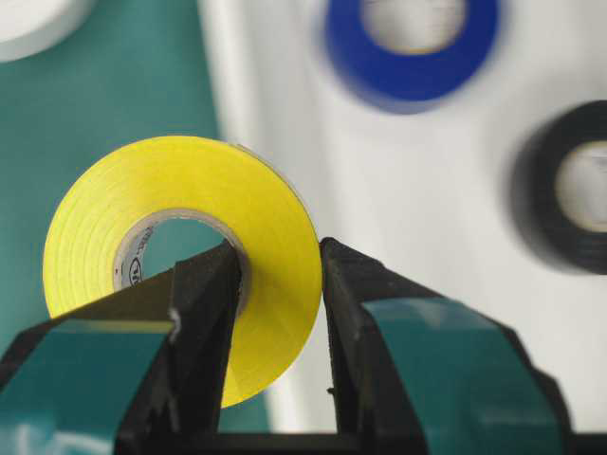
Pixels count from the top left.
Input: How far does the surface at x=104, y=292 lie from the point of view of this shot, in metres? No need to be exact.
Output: ~0.14 metres
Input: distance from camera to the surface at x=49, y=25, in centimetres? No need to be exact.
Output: ~24 centimetres
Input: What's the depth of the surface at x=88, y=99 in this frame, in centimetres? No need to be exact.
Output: ~25 centimetres
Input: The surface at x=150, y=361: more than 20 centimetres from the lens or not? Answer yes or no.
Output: no
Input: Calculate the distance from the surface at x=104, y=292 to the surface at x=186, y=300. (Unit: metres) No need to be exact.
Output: ~0.05 metres
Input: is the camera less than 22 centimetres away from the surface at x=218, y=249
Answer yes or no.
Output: yes
